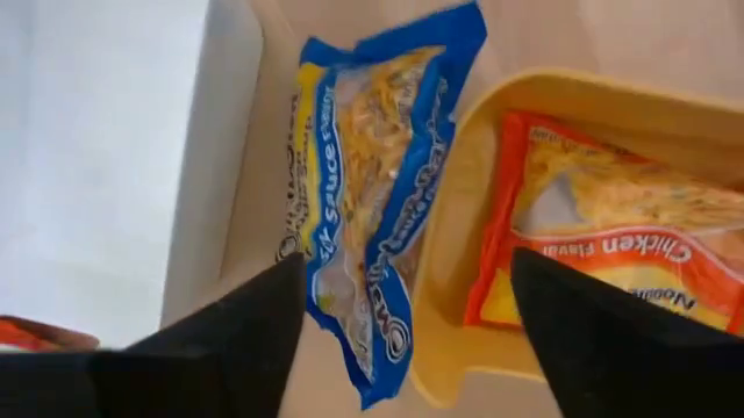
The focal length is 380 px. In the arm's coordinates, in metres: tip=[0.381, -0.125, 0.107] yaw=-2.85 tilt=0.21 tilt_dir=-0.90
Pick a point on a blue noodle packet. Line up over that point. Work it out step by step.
Blue noodle packet: pixel (378, 203)
Going straight down, the gripper lands at: (408, 249)
Offset right in the picture ≈ -0.012 m
Offset up in the picture ≈ 0.016 m
Picture right, in the arm's axes = (cos(yaw), sin(yaw)) = (cos(-2.85), sin(-2.85)) = (-0.958, -0.287)
Picture up, in the arm's axes = (-sin(yaw), cos(yaw)) = (0.287, -0.958)
Move = offset right · picture right + offset up · picture up = -0.012 · (-0.958, -0.287) + 0.016 · (0.287, -0.958) = (0.016, -0.012) m
Goal = tip + move = (0.381, -0.125) + (0.016, -0.012) = (0.397, -0.137) m
Distance to move = √(0.016² + (-0.012)²) = 0.02000 m
Lined up to begin with (within 0.02 m)? 0.02000 ≥ 0.02, so no
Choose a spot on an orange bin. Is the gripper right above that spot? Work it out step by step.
Orange bin: pixel (448, 279)
Going straight down, the gripper lands at: (408, 249)
Offset right in the picture ≈ 0.026 m
Offset up in the picture ≈ -0.042 m
Picture right, in the arm's axes = (cos(yaw), sin(yaw)) = (cos(-2.85), sin(-2.85)) = (-0.958, -0.287)
Picture up, in the arm's axes = (-sin(yaw), cos(yaw)) = (0.287, -0.958)
Move = offset right · picture right + offset up · picture up = 0.026 · (-0.958, -0.287) + (-0.042) · (0.287, -0.958) = (-0.037, 0.033) m
Goal = tip + move = (0.381, -0.125) + (-0.037, 0.033) = (0.344, -0.092) m
Distance to move = √((-0.037)² + 0.033²) = 0.050 m
Lined up (within 0.02 m)? 0.050 ≥ 0.02, so no
